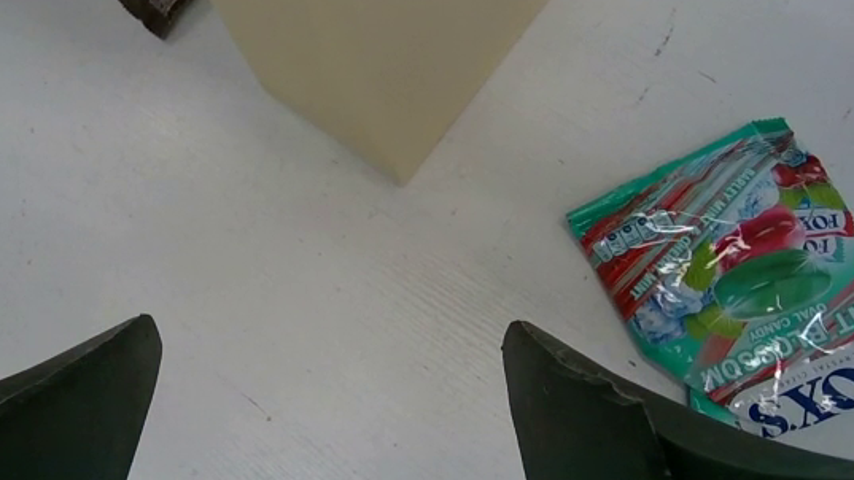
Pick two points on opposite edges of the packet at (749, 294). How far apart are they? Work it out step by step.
Real size ≈ 14.5 cm
Edges: (680, 161), (816, 423)
Size in the image = sqrt((816 - 680)^2 + (423 - 161)^2) = 295 px
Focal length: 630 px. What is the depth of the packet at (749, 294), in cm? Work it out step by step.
Depth = focal length * real size / size in the image = 630 * 14.5 / 295 = 31.0 cm
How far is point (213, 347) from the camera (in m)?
0.364
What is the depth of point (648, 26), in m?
0.368
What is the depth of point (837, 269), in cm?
30.1
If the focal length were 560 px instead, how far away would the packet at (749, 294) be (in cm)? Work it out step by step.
Depth = focal length * real size / size in the image = 560 * 14.5 / 295 = 27.5 cm
